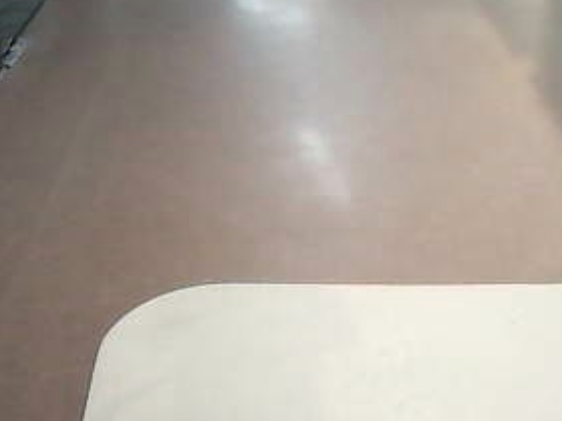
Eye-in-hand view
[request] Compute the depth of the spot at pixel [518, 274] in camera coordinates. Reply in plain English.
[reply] The depth of the spot at pixel [518, 274] is 176 cm.
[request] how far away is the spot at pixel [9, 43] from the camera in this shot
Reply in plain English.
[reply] The image puts the spot at pixel [9, 43] at a depth of 309 cm.
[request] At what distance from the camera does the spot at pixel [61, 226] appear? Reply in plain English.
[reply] The scene depth at the spot at pixel [61, 226] is 206 cm.
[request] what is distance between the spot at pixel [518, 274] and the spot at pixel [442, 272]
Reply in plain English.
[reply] The distance of the spot at pixel [518, 274] from the spot at pixel [442, 272] is about 15 cm.
